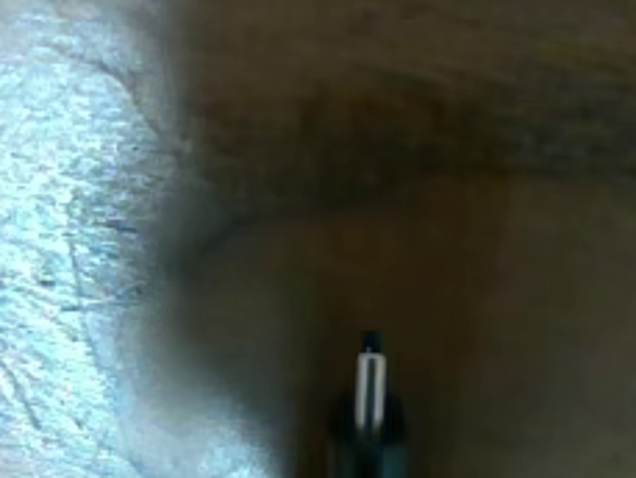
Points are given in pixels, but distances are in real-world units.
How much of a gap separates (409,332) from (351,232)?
11 millimetres

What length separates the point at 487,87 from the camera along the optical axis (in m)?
0.070

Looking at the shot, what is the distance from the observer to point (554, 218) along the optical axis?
74 mm

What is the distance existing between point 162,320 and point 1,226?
1.6cm

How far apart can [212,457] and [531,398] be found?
3.1 centimetres

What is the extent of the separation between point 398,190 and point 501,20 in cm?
1.5

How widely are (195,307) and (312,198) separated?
0.048 ft

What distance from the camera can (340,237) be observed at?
0.249ft

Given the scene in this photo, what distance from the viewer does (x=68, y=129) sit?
7.3cm

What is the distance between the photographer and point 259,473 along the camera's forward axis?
3.41 inches

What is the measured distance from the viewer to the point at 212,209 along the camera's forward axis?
76mm

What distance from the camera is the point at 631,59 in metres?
0.069

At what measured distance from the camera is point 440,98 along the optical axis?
0.071 metres

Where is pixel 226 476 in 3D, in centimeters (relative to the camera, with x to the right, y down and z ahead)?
(-0.9, 2.3, 8.7)

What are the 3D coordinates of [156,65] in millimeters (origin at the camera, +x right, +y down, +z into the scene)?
(-12, -13, 71)

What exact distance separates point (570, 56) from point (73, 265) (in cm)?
4.4

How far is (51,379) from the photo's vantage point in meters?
0.083

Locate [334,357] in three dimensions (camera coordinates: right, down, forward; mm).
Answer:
(2, 11, 81)
